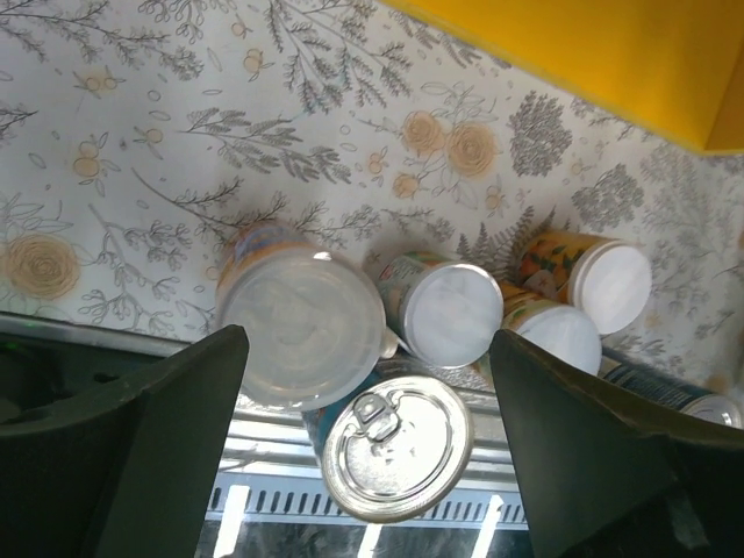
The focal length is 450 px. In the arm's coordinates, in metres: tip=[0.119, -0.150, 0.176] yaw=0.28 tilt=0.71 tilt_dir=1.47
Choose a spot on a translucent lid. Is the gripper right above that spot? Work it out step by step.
Translucent lid: at (310, 314)
Going straight down, the gripper lands at: (339, 315)
Error right in the picture ≈ -0.011 m
Error up in the picture ≈ 0.001 m
Picture right, in the arm's axes = (cos(yaw), sin(yaw)) = (cos(0.28), sin(0.28)) = (0.961, 0.276)
Picture up, in the arm's axes = (-sin(yaw), cos(yaw)) = (-0.276, 0.961)
Move = error right × picture right + error up × picture up = -0.011 × (0.961, 0.276) + 0.001 × (-0.276, 0.961) = (-0.011, -0.002) m
Goal = tip + move = (0.119, -0.150) + (-0.011, -0.002) = (0.108, -0.152) m
Distance to move = √((-0.011)² + (-0.002)²) = 0.011 m
Lined up (within 0.02 m)? 0.011 < 0.02, so yes
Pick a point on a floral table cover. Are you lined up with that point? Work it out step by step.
Floral table cover: at (166, 124)
Going straight down, the gripper lands at: (339, 315)
Error right in the picture ≈ -0.070 m
Error up in the picture ≈ 0.085 m
Picture right, in the arm's axes = (cos(yaw), sin(yaw)) = (cos(0.28), sin(0.28)) = (0.961, 0.276)
Picture up, in the arm's axes = (-sin(yaw), cos(yaw)) = (-0.276, 0.961)
Move = error right × picture right + error up × picture up = -0.070 × (0.961, 0.276) + 0.085 × (-0.276, 0.961) = (-0.091, 0.062) m
Goal = tip + move = (0.119, -0.150) + (-0.091, 0.062) = (0.028, -0.088) m
Distance to move = √((-0.091)² + 0.062²) = 0.110 m
Lined up (within 0.02 m)? 0.110 ≥ 0.02, so no
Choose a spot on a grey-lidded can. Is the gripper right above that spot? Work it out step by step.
Grey-lidded can: at (399, 444)
Going straight down, the gripper lands at: (339, 315)
Error right in the picture ≈ 0.040 m
Error up in the picture ≈ -0.084 m
Picture right, in the arm's axes = (cos(yaw), sin(yaw)) = (cos(0.28), sin(0.28)) = (0.961, 0.276)
Picture up, in the arm's axes = (-sin(yaw), cos(yaw)) = (-0.276, 0.961)
Move = error right × picture right + error up × picture up = 0.040 × (0.961, 0.276) + (-0.084) × (-0.276, 0.961) = (0.062, -0.070) m
Goal = tip + move = (0.119, -0.150) + (0.062, -0.070) = (0.181, -0.220) m
Distance to move = √(0.062² + (-0.070)²) = 0.094 m
Lined up (within 0.02 m)? 0.094 ≥ 0.02, so no
